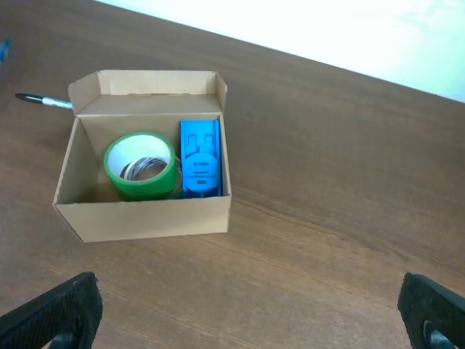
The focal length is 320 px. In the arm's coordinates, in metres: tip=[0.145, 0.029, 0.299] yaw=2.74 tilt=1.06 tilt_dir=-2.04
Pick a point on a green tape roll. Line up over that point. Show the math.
Green tape roll: pixel (138, 145)
Where the gripper would land: below the image
Gap right in the image ~ -0.133 m
Gap up in the image ~ 0.261 m
Image right, in the arm's axes = (cos(yaw), sin(yaw)) = (cos(2.74), sin(2.74)) = (-0.920, 0.391)
Image up, in the arm's axes = (-sin(yaw), cos(yaw)) = (-0.391, -0.920)
Move = gap right * image right + gap up * image up = -0.133 * (-0.920, 0.391) + 0.261 * (-0.391, -0.920) = (0.020, -0.292) m
New position = tip + move = (0.145, 0.029) + (0.020, -0.292) = (0.165, -0.263) m
Distance to move = sqrt(0.020**2 + (-0.292)**2) = 0.293 m
Lined up already (within 0.02 m)? 0.293 >= 0.02, so no
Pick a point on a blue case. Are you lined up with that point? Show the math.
Blue case: pixel (201, 141)
Where the gripper would land: below the image
Gap right in the image ~ -0.045 m
Gap up in the image ~ 0.263 m
Image right, in the arm's axes = (cos(yaw), sin(yaw)) = (cos(2.74), sin(2.74)) = (-0.920, 0.391)
Image up, in the arm's axes = (-sin(yaw), cos(yaw)) = (-0.391, -0.920)
Move = gap right * image right + gap up * image up = -0.045 * (-0.920, 0.391) + 0.263 * (-0.391, -0.920) = (-0.061, -0.260) m
New position = tip + move = (0.145, 0.029) + (-0.061, -0.260) = (0.084, -0.231) m
Distance to move = sqrt((-0.061)**2 + (-0.260)**2) = 0.267 m
Lined up (within 0.02 m)? 0.267 >= 0.02, so no
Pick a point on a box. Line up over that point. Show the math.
Box: pixel (127, 101)
Where the gripper would land: below the image
Gap right in the image ~ -0.157 m
Gap up in the image ~ 0.320 m
Image right, in the arm's axes = (cos(yaw), sin(yaw)) = (cos(2.74), sin(2.74)) = (-0.920, 0.391)
Image up, in the arm's axes = (-sin(yaw), cos(yaw)) = (-0.391, -0.920)
Move = gap right * image right + gap up * image up = -0.157 * (-0.920, 0.391) + 0.320 * (-0.391, -0.920) = (0.019, -0.356) m
New position = tip + move = (0.145, 0.029) + (0.019, -0.356) = (0.164, -0.327) m
Distance to move = sqrt(0.019**2 + (-0.356)**2) = 0.357 m
Lined up already (within 0.02 m)? 0.357 >= 0.02, so no
